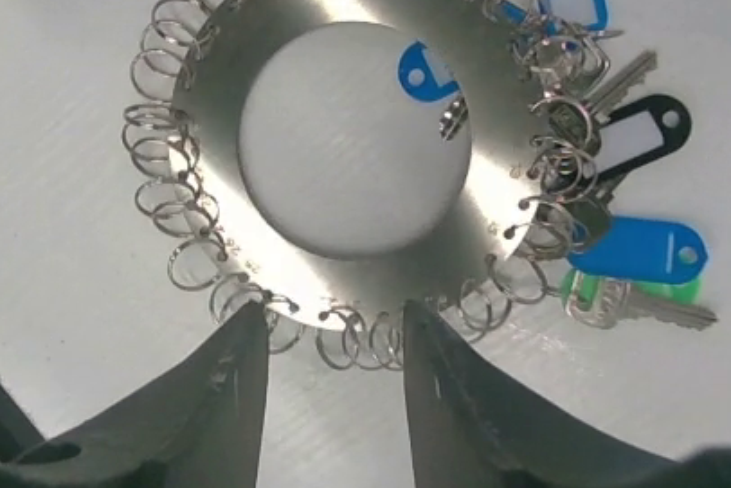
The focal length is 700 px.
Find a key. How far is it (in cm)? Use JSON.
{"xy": [616, 301], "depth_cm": 25.7}
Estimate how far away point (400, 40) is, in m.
0.25
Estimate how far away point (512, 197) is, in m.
0.26
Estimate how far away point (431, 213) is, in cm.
26.0
